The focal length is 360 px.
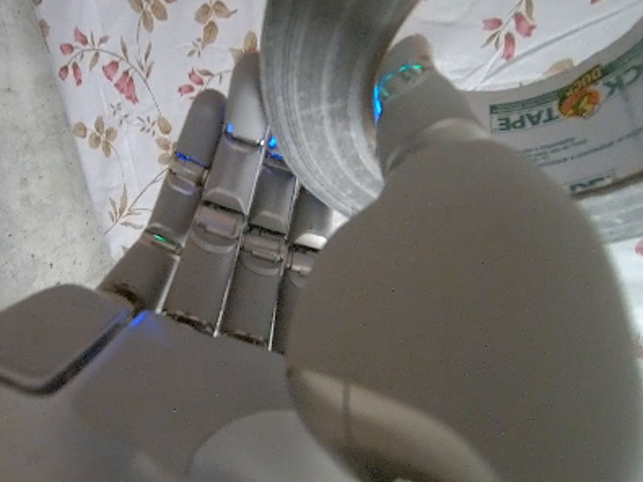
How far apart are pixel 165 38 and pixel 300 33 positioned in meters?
0.453

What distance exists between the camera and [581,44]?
0.412m

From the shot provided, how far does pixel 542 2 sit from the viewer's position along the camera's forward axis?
403mm

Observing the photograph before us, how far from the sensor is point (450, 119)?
0.085 meters

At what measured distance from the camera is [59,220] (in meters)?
0.569

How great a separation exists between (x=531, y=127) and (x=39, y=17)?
0.578m

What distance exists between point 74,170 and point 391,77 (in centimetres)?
69.8

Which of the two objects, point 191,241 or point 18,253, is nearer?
point 191,241

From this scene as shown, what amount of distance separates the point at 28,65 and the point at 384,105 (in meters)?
0.663

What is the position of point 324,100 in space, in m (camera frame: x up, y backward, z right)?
(0.031, -0.089, 0.000)

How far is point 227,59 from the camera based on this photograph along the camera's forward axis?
0.440 meters

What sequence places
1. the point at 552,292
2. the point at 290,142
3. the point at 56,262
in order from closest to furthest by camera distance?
the point at 552,292, the point at 290,142, the point at 56,262

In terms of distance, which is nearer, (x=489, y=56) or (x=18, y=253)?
(x=489, y=56)

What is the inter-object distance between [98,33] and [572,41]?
536 millimetres

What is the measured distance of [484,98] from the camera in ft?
0.442

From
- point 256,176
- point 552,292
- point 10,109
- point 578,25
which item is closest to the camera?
point 552,292

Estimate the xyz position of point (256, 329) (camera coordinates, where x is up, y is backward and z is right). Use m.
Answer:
(-0.026, -0.113, -0.021)

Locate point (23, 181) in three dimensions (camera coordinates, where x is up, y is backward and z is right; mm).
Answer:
(86, -494, -460)

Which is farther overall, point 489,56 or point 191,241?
point 489,56

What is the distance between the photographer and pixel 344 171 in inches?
4.50

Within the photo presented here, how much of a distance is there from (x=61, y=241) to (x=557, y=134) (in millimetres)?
696

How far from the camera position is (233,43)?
17.07 inches

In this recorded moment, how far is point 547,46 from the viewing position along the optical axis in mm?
415
